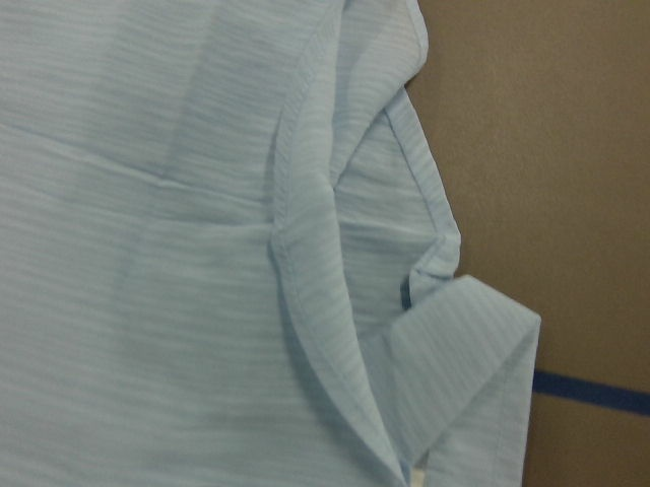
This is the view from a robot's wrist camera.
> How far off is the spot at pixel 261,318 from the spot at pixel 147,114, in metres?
The estimated distance from the spot at pixel 261,318 to the spot at pixel 147,114 is 0.122 metres.
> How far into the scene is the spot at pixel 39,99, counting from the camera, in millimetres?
The camera sees the spot at pixel 39,99 at a depth of 247 millimetres.
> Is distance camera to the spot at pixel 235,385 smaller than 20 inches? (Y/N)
Y.
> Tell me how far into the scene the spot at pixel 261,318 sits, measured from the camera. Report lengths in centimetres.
Seen from the camera, the spot at pixel 261,318 lies at a depth of 21.6 centimetres.
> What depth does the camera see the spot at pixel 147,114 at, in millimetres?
The spot at pixel 147,114 sits 244 millimetres from the camera.
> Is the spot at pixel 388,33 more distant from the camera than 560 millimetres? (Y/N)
N.
